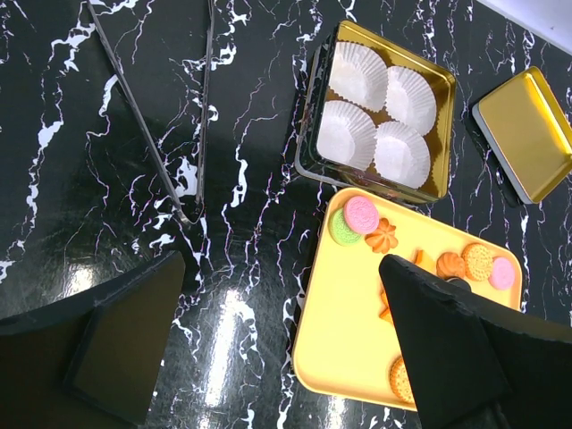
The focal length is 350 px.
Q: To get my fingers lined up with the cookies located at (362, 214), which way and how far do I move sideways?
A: Right: 8.4 cm.
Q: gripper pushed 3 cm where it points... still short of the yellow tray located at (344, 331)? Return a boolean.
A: True
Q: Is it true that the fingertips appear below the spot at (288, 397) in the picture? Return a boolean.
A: False.
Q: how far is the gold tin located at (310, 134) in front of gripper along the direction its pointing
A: 21.2 cm.
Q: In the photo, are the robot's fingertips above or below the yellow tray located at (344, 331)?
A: Above.
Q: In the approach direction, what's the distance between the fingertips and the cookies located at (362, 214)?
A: 17.3 cm.
